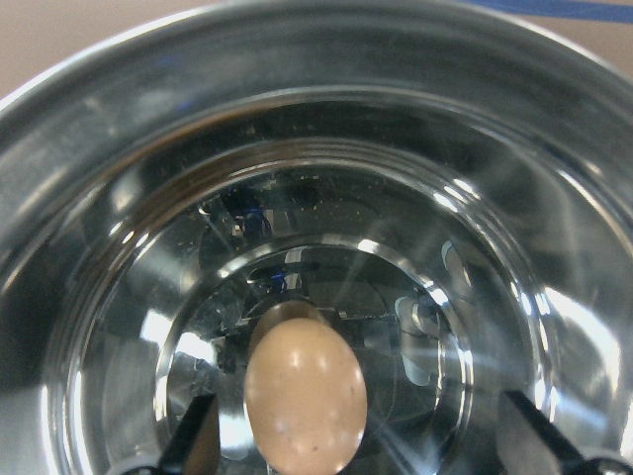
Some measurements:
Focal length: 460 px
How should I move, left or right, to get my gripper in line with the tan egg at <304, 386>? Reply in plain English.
To bring the tool in line with the tan egg at <304, 386>, nudge it left.
